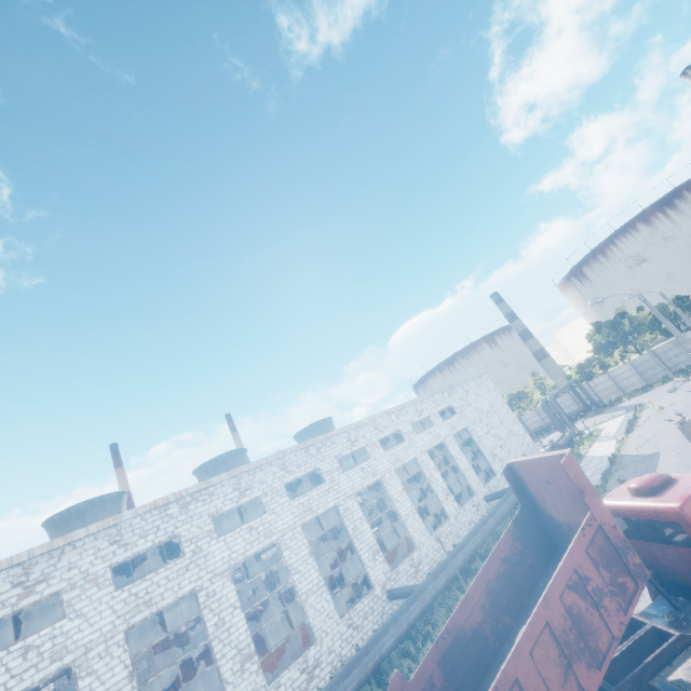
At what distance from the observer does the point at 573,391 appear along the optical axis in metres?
47.4

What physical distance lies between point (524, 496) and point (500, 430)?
30.3 m

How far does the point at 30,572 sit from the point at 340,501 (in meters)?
15.1

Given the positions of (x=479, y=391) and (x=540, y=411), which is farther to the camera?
(x=540, y=411)

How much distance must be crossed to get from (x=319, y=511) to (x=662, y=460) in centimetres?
2113

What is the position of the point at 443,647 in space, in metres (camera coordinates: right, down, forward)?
(2.52, 7.77, 8.90)

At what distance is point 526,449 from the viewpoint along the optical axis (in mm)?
38500

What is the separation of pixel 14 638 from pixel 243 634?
20778 mm

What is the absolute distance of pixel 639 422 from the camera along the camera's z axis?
3139cm

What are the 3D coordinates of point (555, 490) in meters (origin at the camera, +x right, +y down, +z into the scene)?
(5.45, 3.77, 8.97)

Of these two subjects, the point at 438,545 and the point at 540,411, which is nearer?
the point at 438,545

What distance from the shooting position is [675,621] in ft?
25.8

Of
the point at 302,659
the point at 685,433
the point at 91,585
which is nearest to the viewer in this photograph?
the point at 685,433

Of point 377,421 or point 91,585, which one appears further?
point 377,421

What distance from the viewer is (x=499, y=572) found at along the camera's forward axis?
9578mm

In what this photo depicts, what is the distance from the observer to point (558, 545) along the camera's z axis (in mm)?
9750

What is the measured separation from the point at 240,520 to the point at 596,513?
1382 inches

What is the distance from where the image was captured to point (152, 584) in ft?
50.4

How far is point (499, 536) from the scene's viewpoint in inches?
901

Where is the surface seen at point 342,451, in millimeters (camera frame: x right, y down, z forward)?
(-195, 7681, 24953)

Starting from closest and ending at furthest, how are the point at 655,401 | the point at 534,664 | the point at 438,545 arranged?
1. the point at 534,664
2. the point at 438,545
3. the point at 655,401

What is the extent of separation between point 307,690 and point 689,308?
6294cm

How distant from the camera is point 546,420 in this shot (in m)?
55.1
